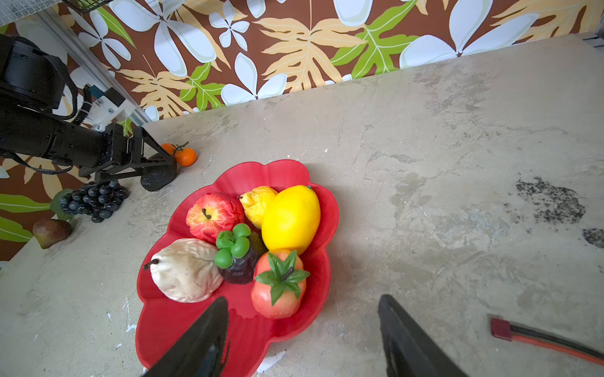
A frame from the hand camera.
> How far above or below the gripper's pointing line is the red fruit bowl located at (165, 320) in the wrist camera image in millimeters? Number only. Positive means up.
-139
> is it lined up with the tomato located at (277, 286) within 40mm or not
Return a boolean.
False
> How far in front of the tool tip does the red fruit bowl located at (165, 320) sit along the gripper's axis, ignoring sideways offset in millimeters? Number only.
86
> Is the red fruit bowl located at (165, 320) sitting left or right of the fingertips?
left
